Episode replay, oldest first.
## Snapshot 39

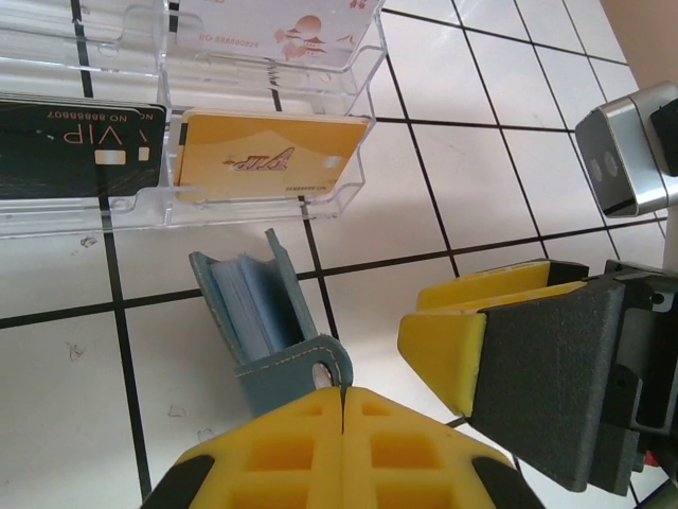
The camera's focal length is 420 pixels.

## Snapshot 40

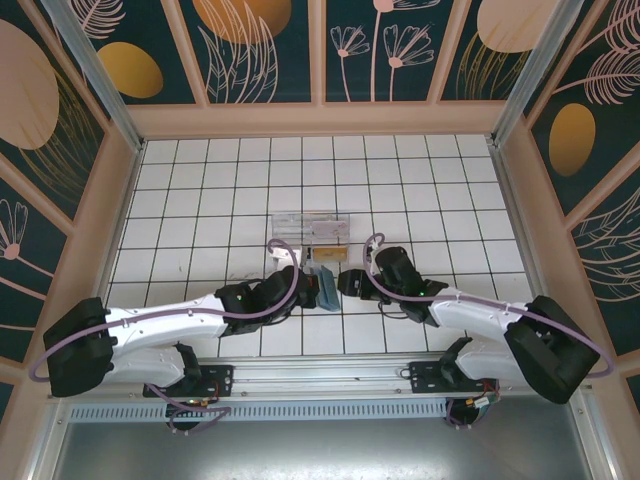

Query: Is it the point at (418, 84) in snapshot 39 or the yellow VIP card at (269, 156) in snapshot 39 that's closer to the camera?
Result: the yellow VIP card at (269, 156) in snapshot 39
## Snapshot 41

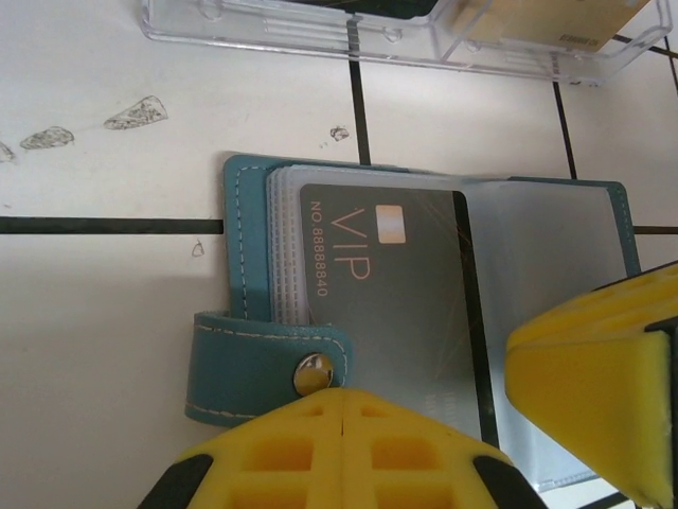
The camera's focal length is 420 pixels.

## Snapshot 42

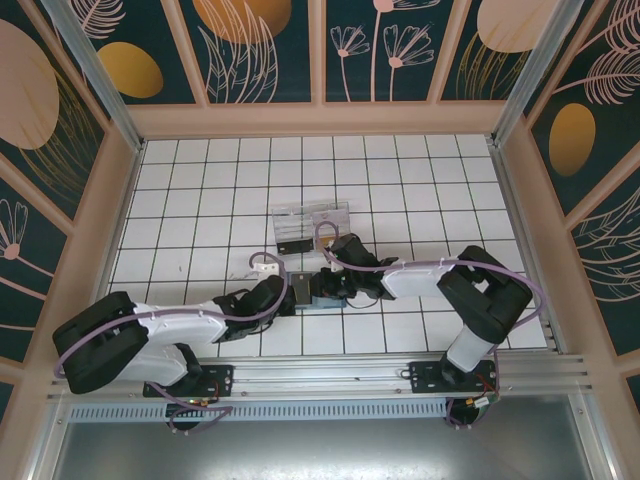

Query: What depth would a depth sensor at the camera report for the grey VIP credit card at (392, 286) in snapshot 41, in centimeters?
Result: 11.5 cm
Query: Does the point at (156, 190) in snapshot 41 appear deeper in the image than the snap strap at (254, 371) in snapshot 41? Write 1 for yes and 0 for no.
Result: 1
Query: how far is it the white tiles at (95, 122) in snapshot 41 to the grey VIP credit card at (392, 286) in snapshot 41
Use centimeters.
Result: 8.6 cm
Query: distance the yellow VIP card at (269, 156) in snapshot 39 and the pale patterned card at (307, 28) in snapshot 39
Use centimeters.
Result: 6.1 cm
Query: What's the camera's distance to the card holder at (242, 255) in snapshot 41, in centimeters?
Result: 10.4 cm
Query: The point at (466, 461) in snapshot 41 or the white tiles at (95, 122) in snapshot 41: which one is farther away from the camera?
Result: the white tiles at (95, 122) in snapshot 41
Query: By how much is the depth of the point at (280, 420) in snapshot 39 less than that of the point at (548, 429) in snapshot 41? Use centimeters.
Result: 2.1 cm
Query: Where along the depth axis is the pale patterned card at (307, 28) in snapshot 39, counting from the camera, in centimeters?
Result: 19.1 cm
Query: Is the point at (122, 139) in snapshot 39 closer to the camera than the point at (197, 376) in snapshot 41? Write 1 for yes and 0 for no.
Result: 0
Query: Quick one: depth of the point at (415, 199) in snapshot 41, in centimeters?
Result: 12.3 cm
